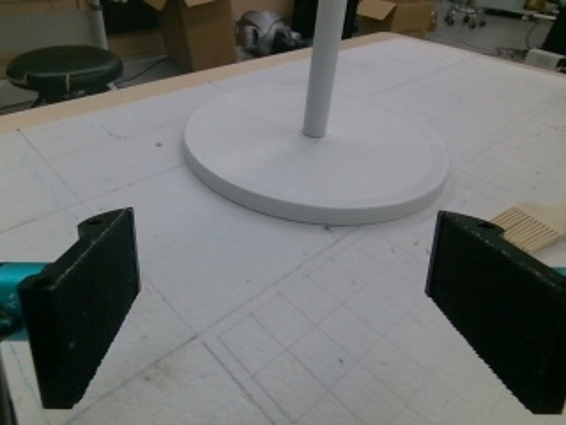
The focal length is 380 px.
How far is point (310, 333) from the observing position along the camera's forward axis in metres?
0.169

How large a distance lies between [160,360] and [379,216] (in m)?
0.152

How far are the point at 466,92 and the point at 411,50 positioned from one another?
7.44 inches

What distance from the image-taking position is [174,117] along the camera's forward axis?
0.340 meters

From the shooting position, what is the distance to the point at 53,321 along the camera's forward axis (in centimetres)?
6.1

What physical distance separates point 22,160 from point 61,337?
0.252 meters

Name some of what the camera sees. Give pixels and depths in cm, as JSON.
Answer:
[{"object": "brush", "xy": [547, 218], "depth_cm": 25.4}]

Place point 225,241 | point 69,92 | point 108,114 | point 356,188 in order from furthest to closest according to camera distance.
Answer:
1. point 69,92
2. point 108,114
3. point 356,188
4. point 225,241

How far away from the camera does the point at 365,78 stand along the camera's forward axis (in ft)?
1.582

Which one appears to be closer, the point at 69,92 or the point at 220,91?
the point at 220,91

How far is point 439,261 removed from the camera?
0.341 ft

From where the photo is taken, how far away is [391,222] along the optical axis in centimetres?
24.4

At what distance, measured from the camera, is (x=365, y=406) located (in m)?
0.146

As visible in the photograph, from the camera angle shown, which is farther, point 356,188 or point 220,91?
point 220,91

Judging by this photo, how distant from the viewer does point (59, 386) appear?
64mm

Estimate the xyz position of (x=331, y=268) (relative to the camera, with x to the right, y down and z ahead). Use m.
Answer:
(0.025, 0.029, 0.204)

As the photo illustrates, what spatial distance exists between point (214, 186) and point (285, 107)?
139mm

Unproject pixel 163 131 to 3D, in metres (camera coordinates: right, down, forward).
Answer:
(-0.101, -0.068, 0.313)
